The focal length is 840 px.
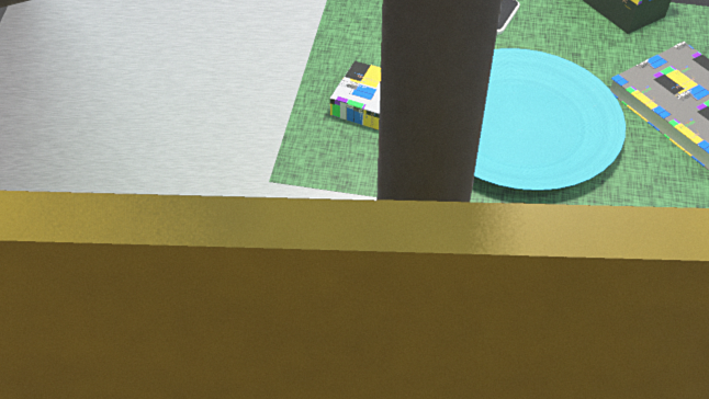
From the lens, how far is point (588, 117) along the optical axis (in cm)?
99.1

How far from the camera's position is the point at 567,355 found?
11.69 inches

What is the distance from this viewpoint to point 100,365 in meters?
0.313

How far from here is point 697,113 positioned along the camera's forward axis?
98.0cm

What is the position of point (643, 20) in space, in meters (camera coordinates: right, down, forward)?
(0.373, -0.232, 1.099)

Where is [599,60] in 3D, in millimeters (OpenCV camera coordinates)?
(308, -175, 1069)

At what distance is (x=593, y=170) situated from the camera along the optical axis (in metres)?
0.926

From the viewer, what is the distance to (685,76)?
1.021 m

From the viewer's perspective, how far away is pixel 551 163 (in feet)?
3.112

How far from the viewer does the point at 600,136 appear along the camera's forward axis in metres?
0.967

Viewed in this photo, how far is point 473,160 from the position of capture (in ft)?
1.425

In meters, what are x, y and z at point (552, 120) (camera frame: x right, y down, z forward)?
(0.232, -0.094, 0.995)
